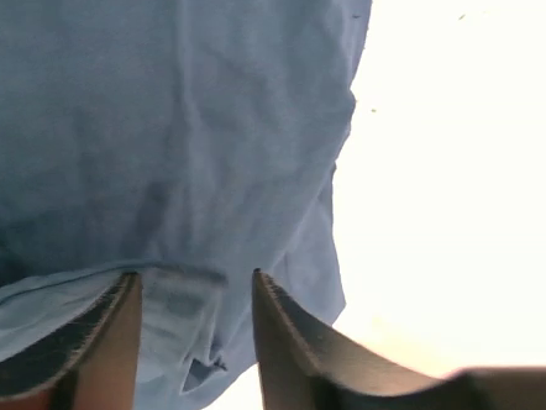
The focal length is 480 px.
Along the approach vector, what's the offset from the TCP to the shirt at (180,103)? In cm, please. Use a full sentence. Ignoring sideways offset, the shirt at (180,103) is ahead of the fingertips along the approach axis by 7.3 centimetres.
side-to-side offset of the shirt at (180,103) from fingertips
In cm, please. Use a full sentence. Measured left/right from the fingertips, the shirt at (180,103) sits 0.6 centimetres left.
